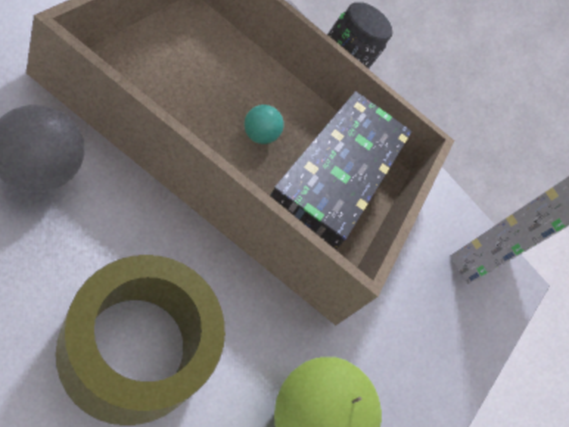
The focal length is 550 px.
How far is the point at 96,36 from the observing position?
0.557 metres

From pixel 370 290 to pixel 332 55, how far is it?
302 mm

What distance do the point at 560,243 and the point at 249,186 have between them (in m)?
1.777

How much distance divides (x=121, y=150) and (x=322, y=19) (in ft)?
2.595

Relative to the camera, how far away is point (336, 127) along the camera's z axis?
0.567m

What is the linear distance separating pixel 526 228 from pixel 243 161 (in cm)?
30.4

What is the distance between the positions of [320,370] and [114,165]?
0.262m

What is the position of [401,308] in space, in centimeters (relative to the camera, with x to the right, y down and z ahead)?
(12.4, 10.0, 57.8)

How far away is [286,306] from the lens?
0.520m

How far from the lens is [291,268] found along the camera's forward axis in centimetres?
51.0

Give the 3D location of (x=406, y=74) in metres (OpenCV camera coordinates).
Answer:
(0.254, -0.290, 1.105)

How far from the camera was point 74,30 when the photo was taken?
1.686ft

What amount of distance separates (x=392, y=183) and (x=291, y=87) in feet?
0.568

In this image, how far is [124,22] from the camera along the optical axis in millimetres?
587

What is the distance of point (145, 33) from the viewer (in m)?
0.608

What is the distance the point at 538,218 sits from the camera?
543 mm

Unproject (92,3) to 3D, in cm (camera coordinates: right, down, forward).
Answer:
(-17.9, -19.6, 50.4)

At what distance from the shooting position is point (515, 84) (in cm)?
96.5
